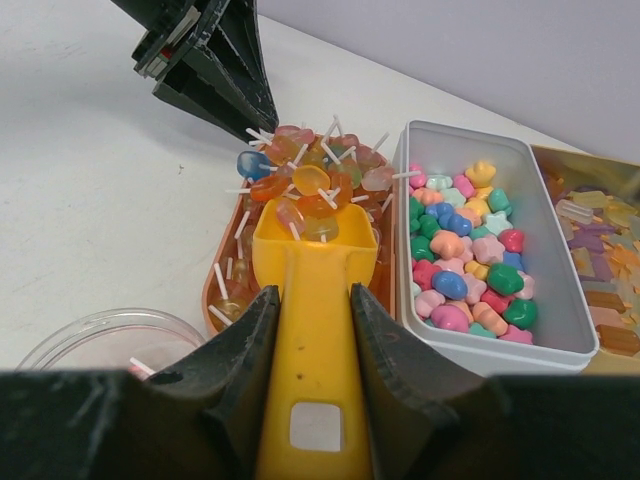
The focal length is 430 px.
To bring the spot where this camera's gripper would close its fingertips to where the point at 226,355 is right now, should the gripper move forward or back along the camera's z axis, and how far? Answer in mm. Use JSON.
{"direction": "back", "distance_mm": 63}

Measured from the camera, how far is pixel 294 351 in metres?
0.110

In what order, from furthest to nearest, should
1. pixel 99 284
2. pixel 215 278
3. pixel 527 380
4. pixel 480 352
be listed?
pixel 99 284, pixel 215 278, pixel 480 352, pixel 527 380

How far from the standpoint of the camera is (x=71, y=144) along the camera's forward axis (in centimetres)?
35.2

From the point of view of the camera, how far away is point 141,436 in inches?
1.67

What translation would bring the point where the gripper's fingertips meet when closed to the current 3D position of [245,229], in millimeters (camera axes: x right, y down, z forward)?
(-44, -25, 114)

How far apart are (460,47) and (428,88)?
0.054m

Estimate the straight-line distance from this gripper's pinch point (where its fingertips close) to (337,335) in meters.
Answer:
0.034

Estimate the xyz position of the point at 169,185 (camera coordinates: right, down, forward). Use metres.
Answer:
(-0.117, -0.042, 0.335)

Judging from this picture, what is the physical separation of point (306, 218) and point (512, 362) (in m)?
0.125

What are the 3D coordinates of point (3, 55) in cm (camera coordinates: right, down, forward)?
(-31.4, -18.3, 42.7)

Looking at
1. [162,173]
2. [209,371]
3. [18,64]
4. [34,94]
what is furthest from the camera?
[18,64]

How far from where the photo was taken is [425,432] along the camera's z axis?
48mm

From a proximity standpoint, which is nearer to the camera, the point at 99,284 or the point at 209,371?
the point at 209,371

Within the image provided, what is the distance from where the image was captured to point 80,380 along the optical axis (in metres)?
0.034

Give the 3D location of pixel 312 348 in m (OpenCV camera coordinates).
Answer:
(-0.002, 0.028, 0.111)

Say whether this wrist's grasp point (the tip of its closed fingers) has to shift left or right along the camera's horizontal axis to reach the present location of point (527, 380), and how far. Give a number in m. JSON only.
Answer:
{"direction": "right", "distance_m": 0.017}

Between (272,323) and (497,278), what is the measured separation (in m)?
0.207

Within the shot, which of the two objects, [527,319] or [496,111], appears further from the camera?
[496,111]

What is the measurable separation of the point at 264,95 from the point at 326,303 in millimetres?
225

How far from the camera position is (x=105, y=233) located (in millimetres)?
295

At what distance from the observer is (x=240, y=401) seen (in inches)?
2.87

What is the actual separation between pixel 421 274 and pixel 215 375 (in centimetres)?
22.4

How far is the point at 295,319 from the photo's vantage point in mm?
120

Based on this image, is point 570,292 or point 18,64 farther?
point 18,64

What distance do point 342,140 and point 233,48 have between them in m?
0.097

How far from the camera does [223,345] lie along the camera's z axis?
0.303 feet
